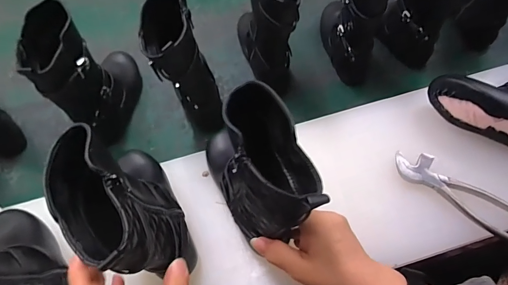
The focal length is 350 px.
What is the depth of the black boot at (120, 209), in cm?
34.8
